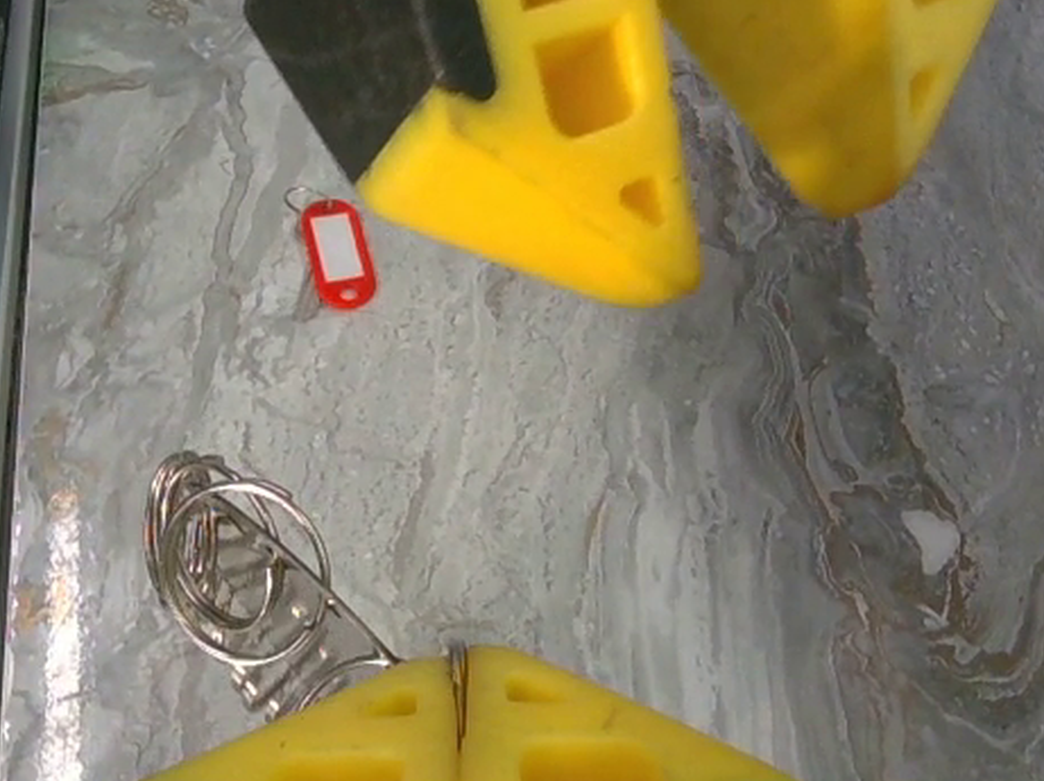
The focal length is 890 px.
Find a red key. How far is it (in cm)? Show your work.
Location: (334, 250)
Edge pixels: (308, 262), (367, 247)
Size in pixels = √((367 - 308)² + (262 - 247)²) = 61 px
Actual size ≈ 2.3 cm
Distance from the camera = focal length · actual size / size in pixels = 890 · 2.3 / 61 = 33.6 cm
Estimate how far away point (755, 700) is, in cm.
26.0
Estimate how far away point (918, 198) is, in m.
0.363
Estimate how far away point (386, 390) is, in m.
0.305
